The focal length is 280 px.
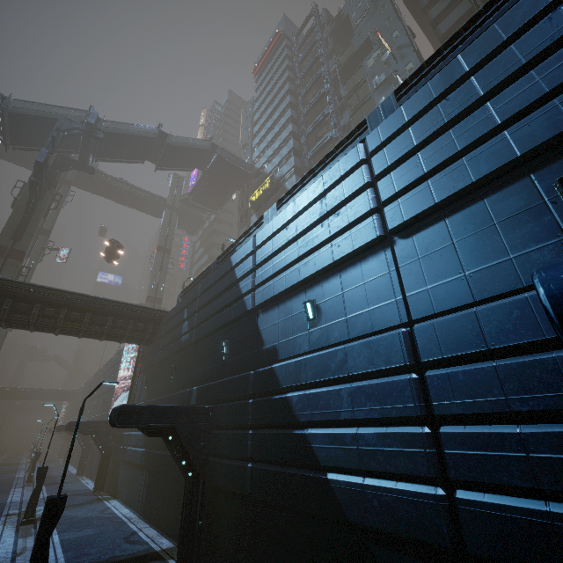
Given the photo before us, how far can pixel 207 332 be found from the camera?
1413 centimetres

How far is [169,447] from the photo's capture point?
10.3m

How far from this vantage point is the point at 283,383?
28.0ft

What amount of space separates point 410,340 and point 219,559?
31.4ft

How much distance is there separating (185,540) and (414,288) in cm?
1115

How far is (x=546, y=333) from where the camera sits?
164 inches

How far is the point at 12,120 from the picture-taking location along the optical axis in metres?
25.7

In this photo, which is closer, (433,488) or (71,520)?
(433,488)

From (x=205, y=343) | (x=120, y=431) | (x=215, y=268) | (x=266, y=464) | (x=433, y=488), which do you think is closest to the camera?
(x=433, y=488)

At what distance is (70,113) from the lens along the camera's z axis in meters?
28.5

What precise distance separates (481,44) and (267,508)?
1280 centimetres

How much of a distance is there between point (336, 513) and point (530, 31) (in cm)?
1058

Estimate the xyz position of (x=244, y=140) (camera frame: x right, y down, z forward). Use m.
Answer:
(-6.76, -26.16, 52.16)

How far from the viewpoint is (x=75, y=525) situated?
1403cm

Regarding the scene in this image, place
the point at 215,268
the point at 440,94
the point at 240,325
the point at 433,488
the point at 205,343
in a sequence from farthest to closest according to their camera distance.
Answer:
the point at 215,268 > the point at 205,343 > the point at 240,325 > the point at 440,94 > the point at 433,488

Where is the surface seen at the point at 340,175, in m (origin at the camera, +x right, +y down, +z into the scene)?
(1.90, -3.39, 9.01)

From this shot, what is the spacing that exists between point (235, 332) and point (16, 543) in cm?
1296

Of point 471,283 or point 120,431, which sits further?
point 120,431

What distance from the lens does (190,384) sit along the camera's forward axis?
14609mm

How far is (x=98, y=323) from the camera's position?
19.4m

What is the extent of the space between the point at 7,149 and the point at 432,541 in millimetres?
40874

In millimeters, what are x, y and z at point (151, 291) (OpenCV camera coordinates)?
(-19763, 1541, 42875)

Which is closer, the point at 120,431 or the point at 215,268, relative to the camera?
the point at 215,268
